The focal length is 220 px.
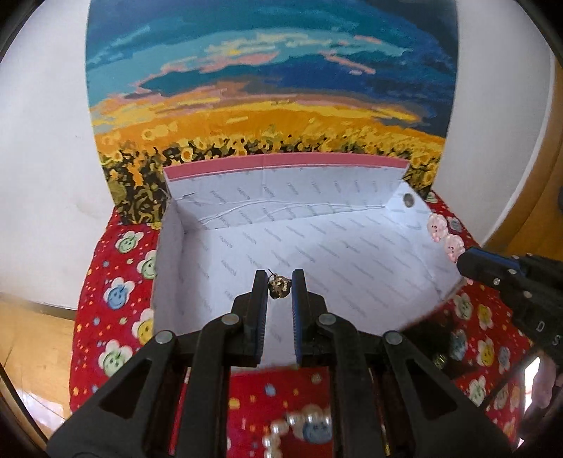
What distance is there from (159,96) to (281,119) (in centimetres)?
13.1

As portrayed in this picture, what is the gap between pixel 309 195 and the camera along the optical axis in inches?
9.63

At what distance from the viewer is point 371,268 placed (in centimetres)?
21.1

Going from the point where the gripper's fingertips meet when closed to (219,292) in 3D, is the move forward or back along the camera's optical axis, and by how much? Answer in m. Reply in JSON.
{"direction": "forward", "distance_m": 0.055}

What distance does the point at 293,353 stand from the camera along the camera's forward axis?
150 millimetres

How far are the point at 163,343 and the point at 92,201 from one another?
343 millimetres

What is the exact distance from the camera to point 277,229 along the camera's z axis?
0.248 m

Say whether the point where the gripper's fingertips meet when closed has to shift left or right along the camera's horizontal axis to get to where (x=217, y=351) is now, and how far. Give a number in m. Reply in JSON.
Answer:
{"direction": "left", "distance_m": 0.020}

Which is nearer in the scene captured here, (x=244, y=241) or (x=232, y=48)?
(x=232, y=48)

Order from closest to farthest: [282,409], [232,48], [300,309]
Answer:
[300,309]
[282,409]
[232,48]

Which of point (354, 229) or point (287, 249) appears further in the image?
point (354, 229)

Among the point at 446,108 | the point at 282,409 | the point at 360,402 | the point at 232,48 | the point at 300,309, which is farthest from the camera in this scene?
the point at 446,108

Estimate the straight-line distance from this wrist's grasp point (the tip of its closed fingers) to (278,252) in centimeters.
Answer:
9.4

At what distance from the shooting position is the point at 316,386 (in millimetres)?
131

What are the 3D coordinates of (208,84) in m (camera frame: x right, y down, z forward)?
(-0.068, -0.136, 0.170)

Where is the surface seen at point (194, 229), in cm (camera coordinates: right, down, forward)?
(-9.7, 0.6, 23.8)

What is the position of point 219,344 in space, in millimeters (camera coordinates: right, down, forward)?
(-20, 41, 64)

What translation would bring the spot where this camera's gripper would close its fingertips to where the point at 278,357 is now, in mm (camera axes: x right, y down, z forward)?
(0, 69, 17)

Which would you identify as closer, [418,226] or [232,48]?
[232,48]

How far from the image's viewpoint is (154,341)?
0.199 ft

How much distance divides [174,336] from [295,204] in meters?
0.205

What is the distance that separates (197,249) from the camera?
8.69 inches

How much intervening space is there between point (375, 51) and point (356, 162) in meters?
0.140

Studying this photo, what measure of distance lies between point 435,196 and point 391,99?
0.229m

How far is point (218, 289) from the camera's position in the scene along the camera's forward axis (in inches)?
7.43

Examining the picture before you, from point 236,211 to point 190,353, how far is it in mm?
185

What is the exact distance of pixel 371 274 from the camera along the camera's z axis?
20.6 cm
